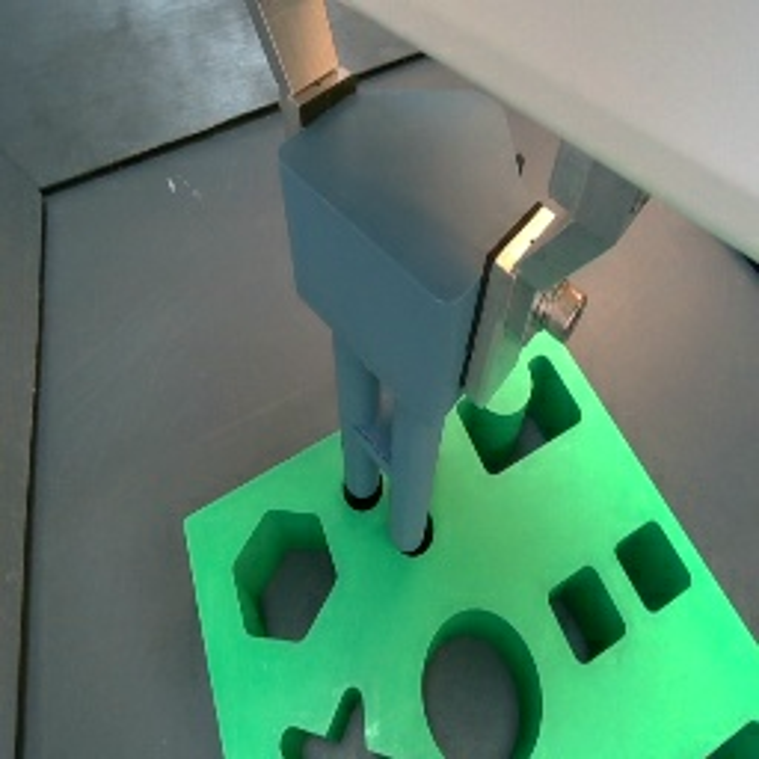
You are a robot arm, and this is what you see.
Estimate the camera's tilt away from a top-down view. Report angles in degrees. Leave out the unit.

33

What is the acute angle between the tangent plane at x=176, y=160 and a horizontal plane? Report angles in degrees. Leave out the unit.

0

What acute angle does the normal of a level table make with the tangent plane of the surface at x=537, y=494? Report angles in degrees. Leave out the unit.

90

